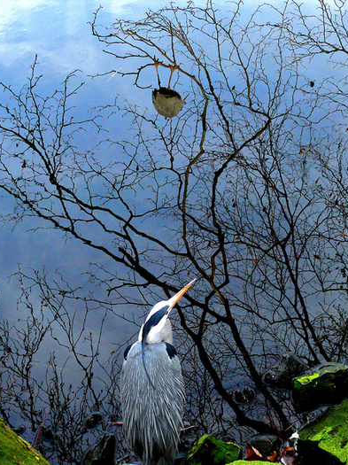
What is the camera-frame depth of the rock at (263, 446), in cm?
238.1
